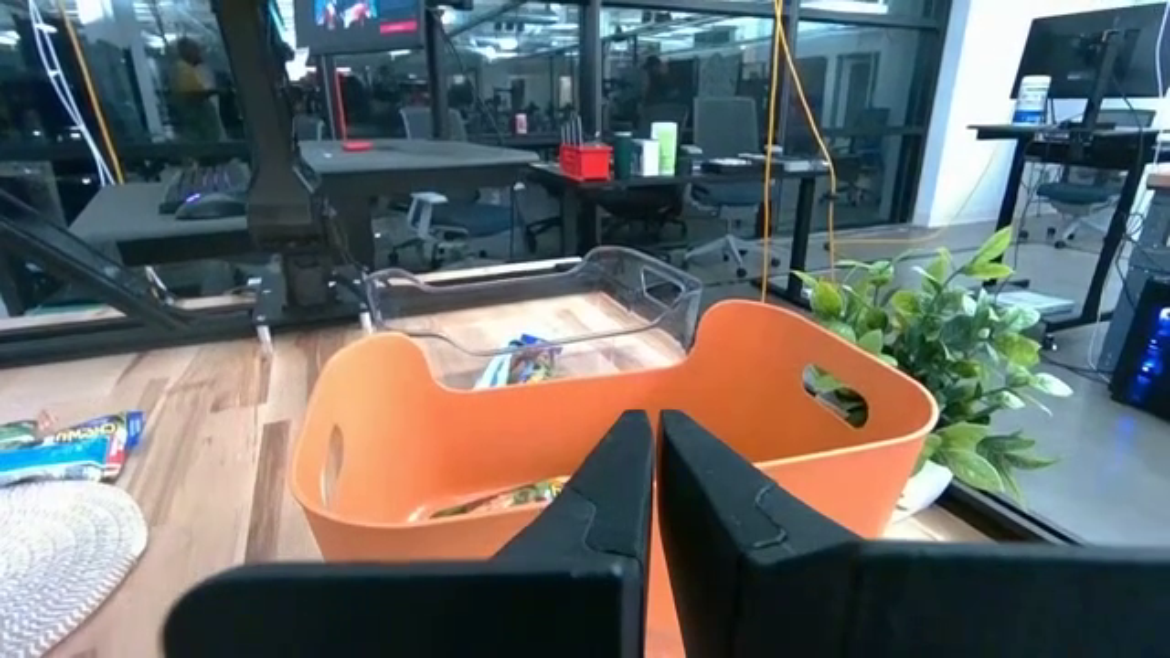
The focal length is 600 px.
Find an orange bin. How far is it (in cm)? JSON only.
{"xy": [412, 445], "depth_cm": 36.3}
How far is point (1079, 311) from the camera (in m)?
2.940
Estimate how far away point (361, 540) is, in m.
0.198
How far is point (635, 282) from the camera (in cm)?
77.4
